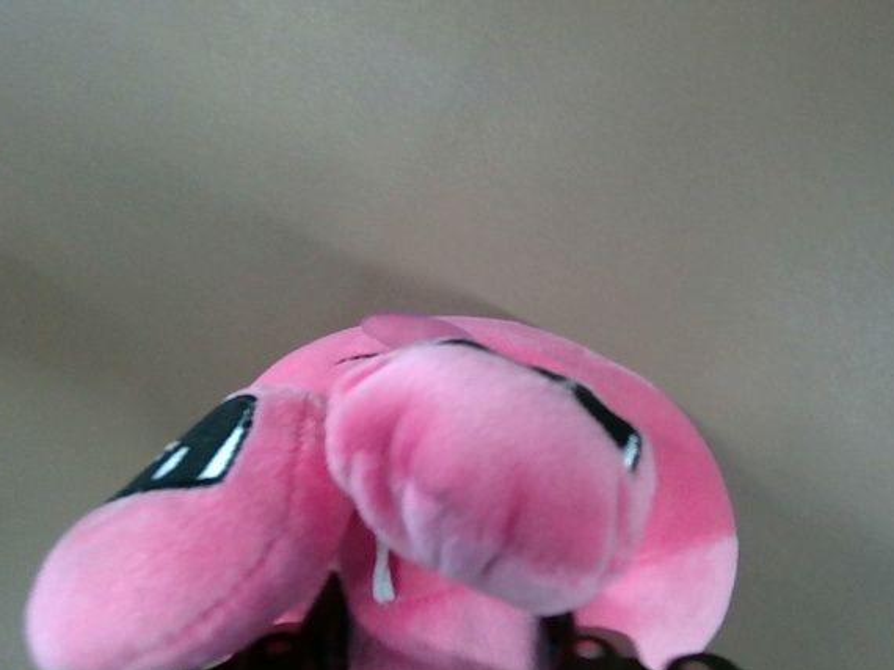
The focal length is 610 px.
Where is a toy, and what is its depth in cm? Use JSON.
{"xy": [490, 471], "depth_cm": 11.5}
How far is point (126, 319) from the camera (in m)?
0.278
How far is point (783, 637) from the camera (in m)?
0.270
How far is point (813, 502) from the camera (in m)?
0.256
